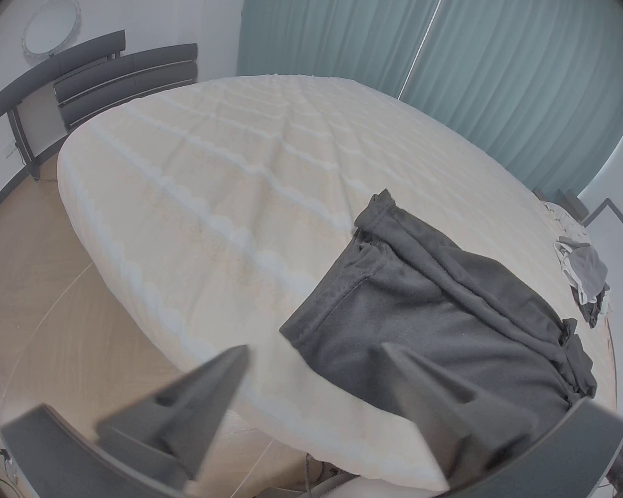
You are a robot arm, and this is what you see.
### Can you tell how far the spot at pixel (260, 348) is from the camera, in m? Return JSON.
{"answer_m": 0.109}

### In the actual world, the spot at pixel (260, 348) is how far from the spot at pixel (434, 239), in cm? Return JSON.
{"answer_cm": 19.9}

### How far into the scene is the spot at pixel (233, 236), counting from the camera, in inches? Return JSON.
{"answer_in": 5.8}

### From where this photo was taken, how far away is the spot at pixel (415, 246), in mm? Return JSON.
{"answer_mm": 176}

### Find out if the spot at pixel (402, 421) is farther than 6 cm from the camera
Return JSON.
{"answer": true}

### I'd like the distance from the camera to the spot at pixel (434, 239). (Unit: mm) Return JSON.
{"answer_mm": 192}

